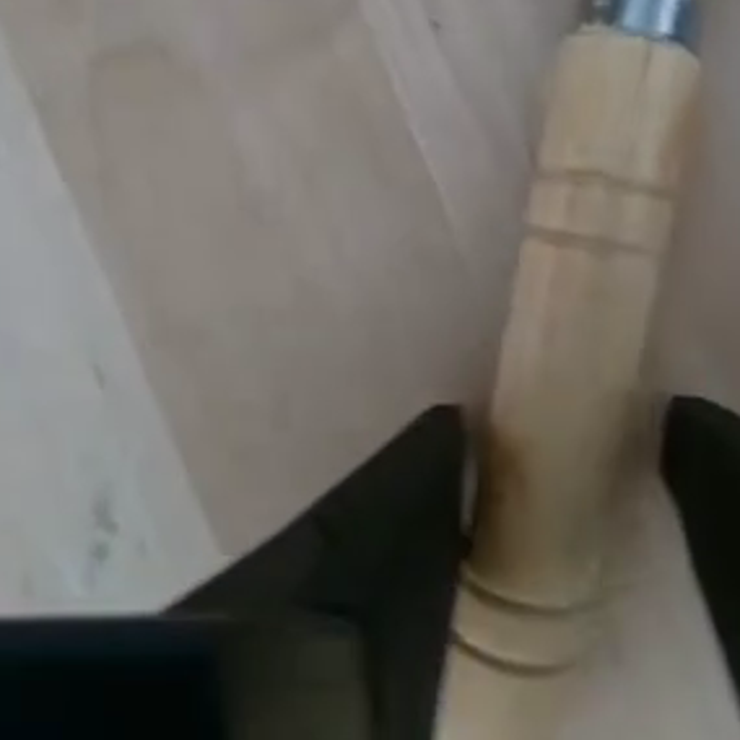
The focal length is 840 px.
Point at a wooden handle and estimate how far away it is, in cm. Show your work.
Pixel: (624, 79)
Edges: (515, 671), (634, 38)
Apparent size = √((634 - 515)² + (671 - 38)²) = 644 px
Actual size ≈ 6.6 cm
Distance = focal length × actual size / apparent size = 840 × 6.6 / 644 = 8.6 cm
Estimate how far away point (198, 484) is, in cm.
9.6
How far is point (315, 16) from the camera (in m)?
0.09
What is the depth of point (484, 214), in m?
0.09
